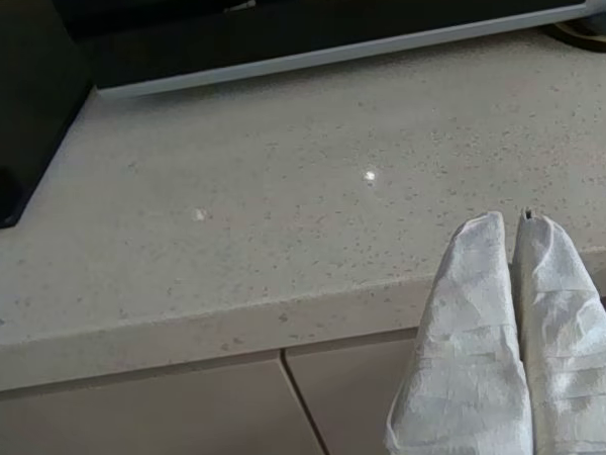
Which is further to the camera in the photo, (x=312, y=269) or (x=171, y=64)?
(x=171, y=64)

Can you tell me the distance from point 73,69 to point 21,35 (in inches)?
4.86

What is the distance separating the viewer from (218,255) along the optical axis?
0.409 metres

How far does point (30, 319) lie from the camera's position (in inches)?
16.19

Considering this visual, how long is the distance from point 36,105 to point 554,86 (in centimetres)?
43.3

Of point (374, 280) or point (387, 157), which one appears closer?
point (374, 280)

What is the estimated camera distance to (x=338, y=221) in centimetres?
40.1

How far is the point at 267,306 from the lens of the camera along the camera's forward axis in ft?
1.175

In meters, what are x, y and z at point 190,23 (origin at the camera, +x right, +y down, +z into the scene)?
(-0.073, -0.138, 0.480)

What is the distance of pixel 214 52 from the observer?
0.491m

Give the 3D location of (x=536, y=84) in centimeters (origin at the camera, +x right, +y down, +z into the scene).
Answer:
(16.9, -10.5, 45.9)

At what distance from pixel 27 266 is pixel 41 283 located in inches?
0.95

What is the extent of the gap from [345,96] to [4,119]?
0.968 ft

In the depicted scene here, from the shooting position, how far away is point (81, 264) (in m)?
0.439

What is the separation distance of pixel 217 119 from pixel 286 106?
54mm

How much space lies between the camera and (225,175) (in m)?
0.473

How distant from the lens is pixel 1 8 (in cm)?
80.4

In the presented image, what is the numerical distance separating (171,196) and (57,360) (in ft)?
0.424

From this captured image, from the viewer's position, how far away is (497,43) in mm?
516

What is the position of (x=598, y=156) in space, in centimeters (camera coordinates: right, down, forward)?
(18.2, -4.5, 38.2)
